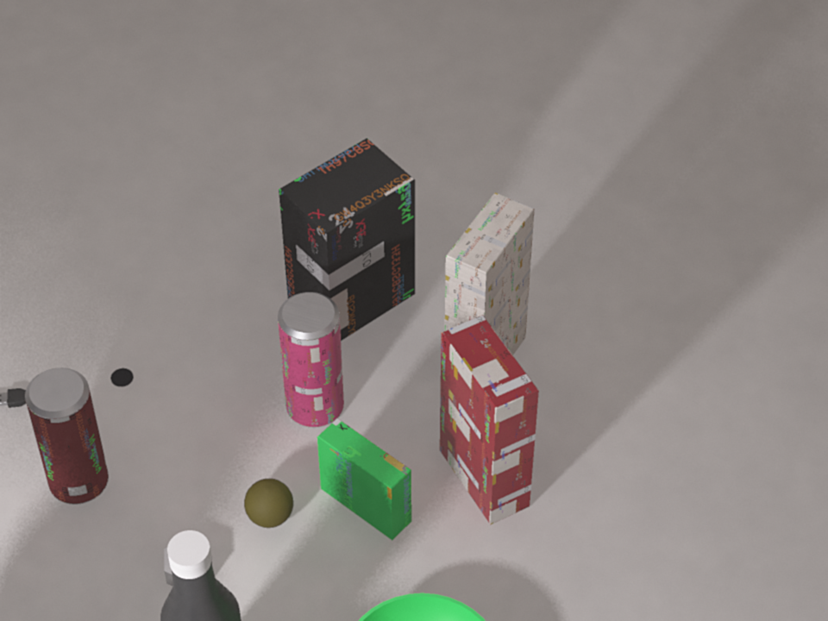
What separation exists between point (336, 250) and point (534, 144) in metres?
0.347

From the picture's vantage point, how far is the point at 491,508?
1.601m

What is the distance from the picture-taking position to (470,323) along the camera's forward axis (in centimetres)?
154.8

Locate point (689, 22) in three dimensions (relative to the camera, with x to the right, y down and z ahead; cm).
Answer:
(30.1, -31.4, 203.9)

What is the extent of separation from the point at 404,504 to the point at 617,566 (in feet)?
0.621

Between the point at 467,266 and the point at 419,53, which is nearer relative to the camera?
the point at 467,266

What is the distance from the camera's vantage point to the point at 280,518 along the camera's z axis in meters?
1.597

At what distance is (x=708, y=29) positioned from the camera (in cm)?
203.1

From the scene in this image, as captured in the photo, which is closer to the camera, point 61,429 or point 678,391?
point 61,429

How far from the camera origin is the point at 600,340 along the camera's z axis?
1753 millimetres

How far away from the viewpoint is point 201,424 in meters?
1.691

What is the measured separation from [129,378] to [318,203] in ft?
0.816

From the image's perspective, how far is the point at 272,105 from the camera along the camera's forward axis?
6.421ft

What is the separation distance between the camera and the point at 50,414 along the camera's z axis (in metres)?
1.534

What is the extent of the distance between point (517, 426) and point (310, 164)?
0.485 m

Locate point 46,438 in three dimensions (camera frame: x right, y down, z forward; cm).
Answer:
(-30.7, 10.7, 156.0)

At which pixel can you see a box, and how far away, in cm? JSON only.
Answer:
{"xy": [365, 479], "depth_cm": 157.2}

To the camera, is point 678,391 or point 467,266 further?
point 678,391
